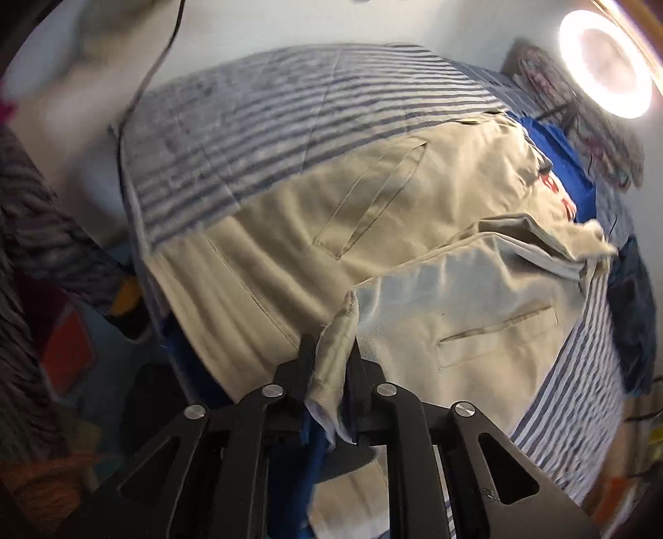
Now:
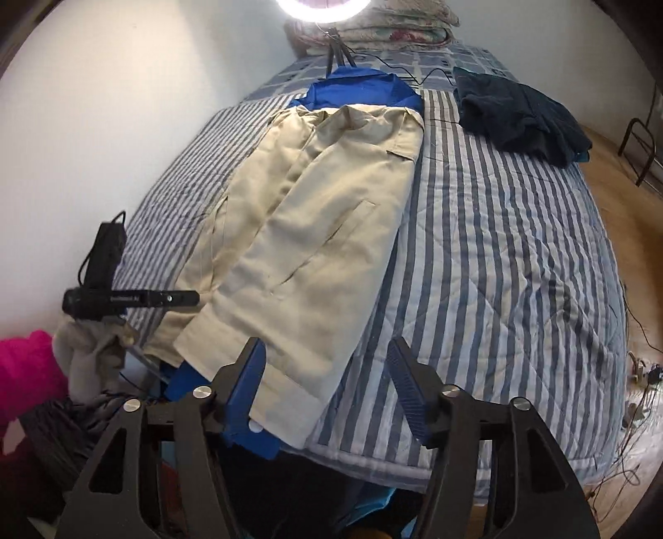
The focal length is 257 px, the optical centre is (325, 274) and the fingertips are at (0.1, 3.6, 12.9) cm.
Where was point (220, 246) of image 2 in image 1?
[388, 199]
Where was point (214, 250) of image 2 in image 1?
[378, 196]
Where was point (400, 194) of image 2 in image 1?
[568, 329]
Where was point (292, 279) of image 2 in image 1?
[462, 343]
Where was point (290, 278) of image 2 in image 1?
[460, 339]
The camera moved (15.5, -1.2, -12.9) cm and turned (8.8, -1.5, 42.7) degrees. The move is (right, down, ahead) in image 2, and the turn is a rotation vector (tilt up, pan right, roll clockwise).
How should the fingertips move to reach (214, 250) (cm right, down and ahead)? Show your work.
Same point in image 1: (378, 196)
Lens distortion: too large to triangulate
Depth by eye ≈ 32.9 cm
Right of the camera ≈ -15.4 cm
Down from the camera ≈ -3.3 cm
From the fingertips = (right, down, depth) - fingertips = (-15.4, -3.3, 32.9) - (0.1, 3.6, 12.9) = (-15.5, -6.9, 20.0) cm
Would closing now pinch that exact spot? no
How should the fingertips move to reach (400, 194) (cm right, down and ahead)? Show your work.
Same point in image 1: (568, 329)
Lens distortion: too large to triangulate
Depth by eye ≈ 31.2 cm
Right of the camera ≈ 9.7 cm
Down from the camera ≈ -10.4 cm
From the fingertips = (right, down, depth) - fingertips = (9.7, -10.4, 31.2) - (0.1, 3.6, 12.9) = (9.6, -14.0, 18.3) cm
Would closing now pinch that exact spot? no
